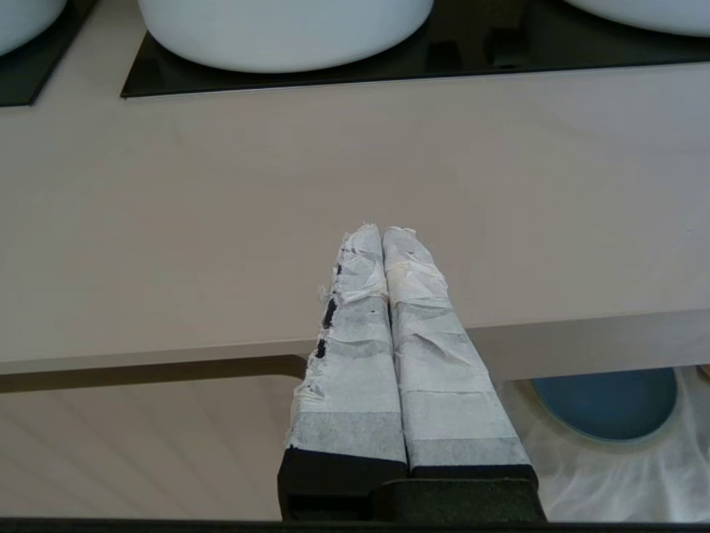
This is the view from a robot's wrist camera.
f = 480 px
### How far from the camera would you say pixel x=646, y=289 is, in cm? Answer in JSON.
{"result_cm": 29.1}

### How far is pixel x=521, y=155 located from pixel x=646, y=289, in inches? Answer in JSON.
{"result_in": 5.4}

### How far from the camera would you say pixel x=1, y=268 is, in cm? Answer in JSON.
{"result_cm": 30.4}

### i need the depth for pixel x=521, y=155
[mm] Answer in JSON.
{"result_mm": 372}

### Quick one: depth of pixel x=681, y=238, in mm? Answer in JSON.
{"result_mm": 319}

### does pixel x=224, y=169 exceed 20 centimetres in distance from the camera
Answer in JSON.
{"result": true}

